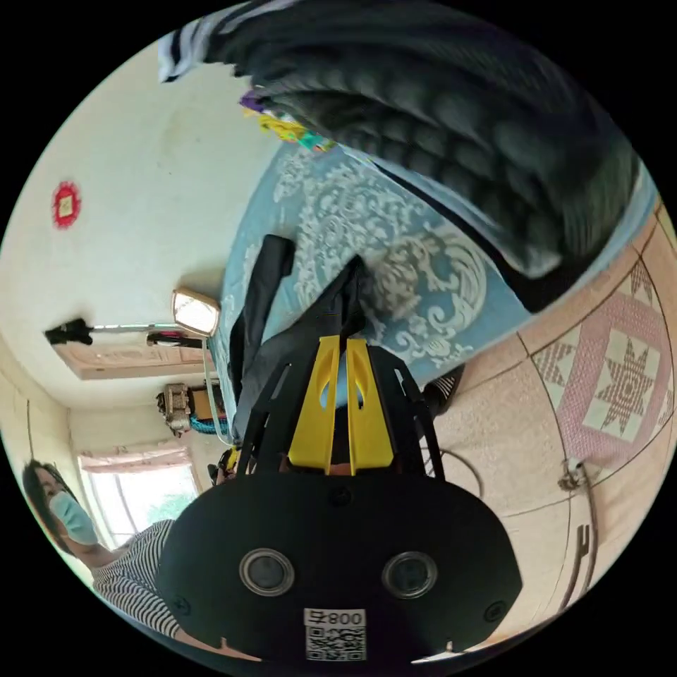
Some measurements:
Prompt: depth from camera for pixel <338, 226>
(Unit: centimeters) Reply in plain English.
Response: The camera is separated from pixel <338, 226> by 35.4 cm.

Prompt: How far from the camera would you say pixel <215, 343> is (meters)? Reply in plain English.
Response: Pixel <215, 343> has a depth from the camera of 1.429 m.

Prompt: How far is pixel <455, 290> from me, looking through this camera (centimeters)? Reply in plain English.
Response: In this image, the depth of pixel <455, 290> is roughly 20.6 cm.

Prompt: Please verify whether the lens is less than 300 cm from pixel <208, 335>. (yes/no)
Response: Yes

